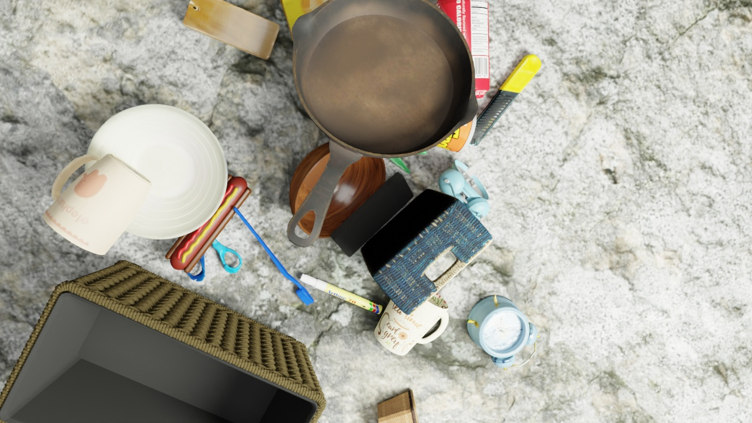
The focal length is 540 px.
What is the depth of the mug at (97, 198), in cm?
65.7
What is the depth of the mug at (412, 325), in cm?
81.6
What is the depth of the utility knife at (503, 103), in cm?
79.6
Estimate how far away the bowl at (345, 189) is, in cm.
74.5
